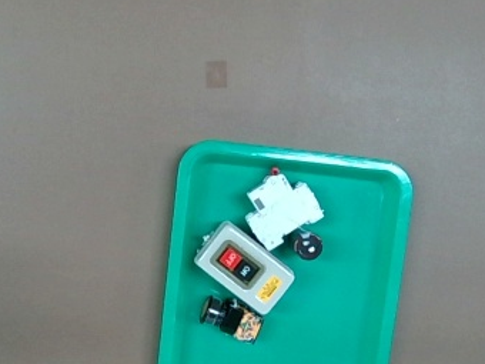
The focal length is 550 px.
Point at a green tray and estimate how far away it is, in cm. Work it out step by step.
Pixel: (318, 359)
Edge pixels: (167, 281), (395, 306)
Size in the image = √((395 - 167)² + (306 - 281)²) = 229 px
Actual size ≈ 26.3 cm
Distance from the camera = focal length · actual size / size in the image = 550 · 26.3 / 229 = 63.2 cm
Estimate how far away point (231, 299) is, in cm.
62.4
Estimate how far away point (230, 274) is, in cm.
58.9
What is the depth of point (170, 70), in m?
0.62
